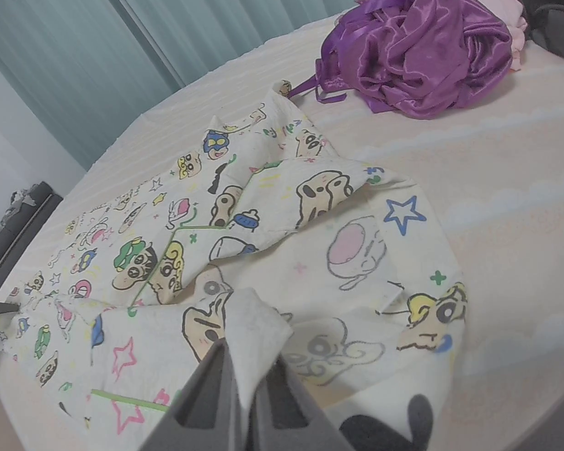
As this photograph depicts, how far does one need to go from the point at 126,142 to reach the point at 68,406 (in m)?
0.977

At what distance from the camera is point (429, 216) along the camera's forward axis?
12.7 cm

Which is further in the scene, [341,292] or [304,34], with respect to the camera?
[304,34]

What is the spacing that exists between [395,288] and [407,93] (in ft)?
0.560

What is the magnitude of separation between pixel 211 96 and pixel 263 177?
0.541 m

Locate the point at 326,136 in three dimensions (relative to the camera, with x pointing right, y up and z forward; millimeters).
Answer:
(45, 85, 225)

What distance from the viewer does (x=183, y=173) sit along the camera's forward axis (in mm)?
296

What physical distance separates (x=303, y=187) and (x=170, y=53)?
64.19 inches

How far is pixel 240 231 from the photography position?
0.166 m

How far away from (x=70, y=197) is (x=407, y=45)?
1054 millimetres

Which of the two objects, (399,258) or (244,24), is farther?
(244,24)

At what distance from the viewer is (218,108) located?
18.26 inches

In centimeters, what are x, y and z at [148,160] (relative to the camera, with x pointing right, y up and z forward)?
(-28.1, 14.0, 44.2)

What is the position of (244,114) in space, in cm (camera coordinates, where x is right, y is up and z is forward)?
(-5.7, 18.3, 36.2)

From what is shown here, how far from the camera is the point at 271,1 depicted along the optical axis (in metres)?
0.978

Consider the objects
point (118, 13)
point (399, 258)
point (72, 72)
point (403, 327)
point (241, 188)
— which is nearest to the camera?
point (403, 327)

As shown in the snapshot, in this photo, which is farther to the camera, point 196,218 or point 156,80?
point 156,80

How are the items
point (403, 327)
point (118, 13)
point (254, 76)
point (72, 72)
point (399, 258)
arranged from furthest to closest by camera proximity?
point (72, 72)
point (118, 13)
point (254, 76)
point (399, 258)
point (403, 327)

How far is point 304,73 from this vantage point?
1.269ft

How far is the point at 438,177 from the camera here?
14.7 cm

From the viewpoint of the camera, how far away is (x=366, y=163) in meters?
0.153

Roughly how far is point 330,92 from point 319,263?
0.246m

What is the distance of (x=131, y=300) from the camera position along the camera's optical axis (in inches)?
6.81
